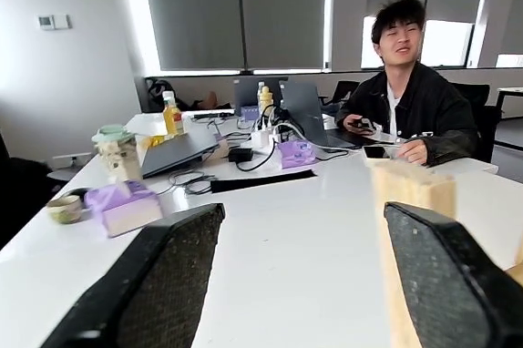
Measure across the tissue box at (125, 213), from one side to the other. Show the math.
Physical size ≈ 9.7 cm
Opposite edges: (115, 184), (132, 230)
Size in pixels = √((132 − 115)² + (230 − 184)²) = 49 px
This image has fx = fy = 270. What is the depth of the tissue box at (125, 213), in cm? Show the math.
Distance = focal length × physical size / size in pixels = 270 × 9.7 / 49 = 53.4 cm
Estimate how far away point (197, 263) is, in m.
0.080
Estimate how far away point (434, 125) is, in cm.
99.1
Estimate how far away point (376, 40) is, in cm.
99.8
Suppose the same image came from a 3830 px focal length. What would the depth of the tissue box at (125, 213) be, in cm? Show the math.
Distance = focal length × physical size / size in pixels = 3830 × 9.7 / 49 = 758.2 cm
